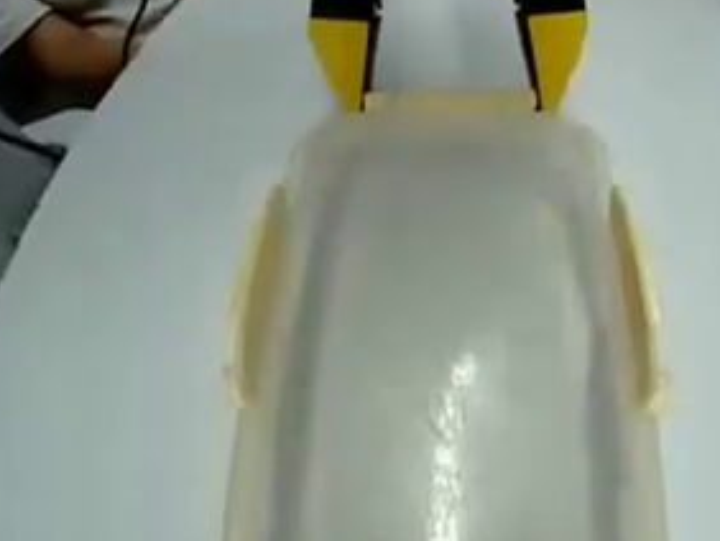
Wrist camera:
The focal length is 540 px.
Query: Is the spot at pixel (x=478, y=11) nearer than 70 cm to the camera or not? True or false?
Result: true
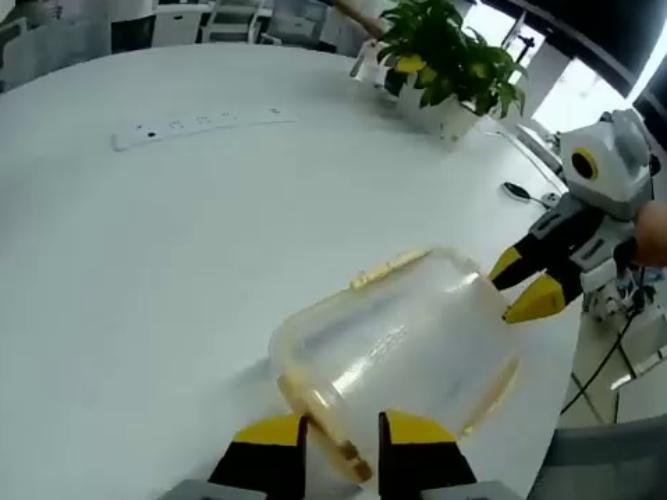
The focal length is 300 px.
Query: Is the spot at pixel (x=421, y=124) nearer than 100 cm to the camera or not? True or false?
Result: true
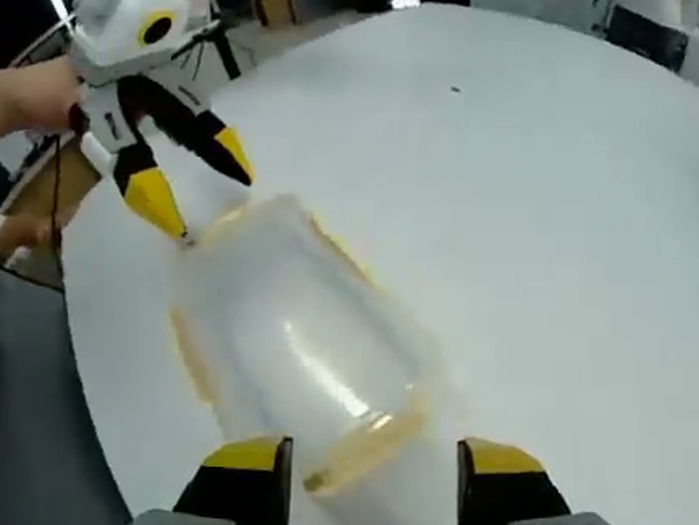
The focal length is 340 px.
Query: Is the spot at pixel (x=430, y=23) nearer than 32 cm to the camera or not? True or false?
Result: false
